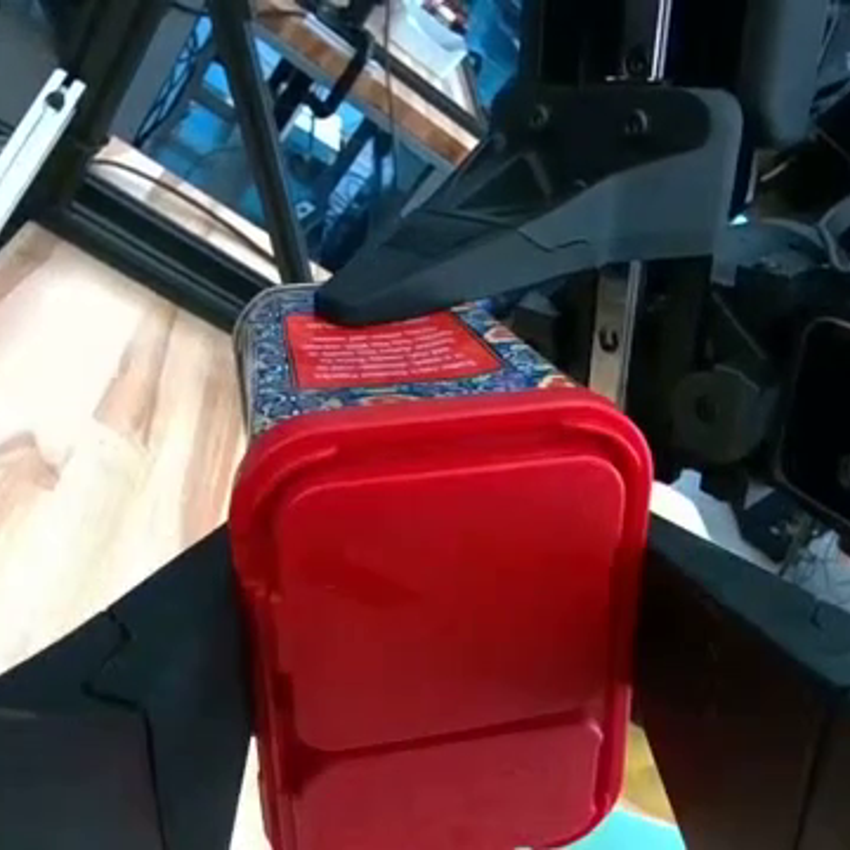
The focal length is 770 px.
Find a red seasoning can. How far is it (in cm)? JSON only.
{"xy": [442, 499], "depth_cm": 8.1}
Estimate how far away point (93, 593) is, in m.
0.367
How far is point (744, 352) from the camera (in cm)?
17.0
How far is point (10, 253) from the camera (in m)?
0.498
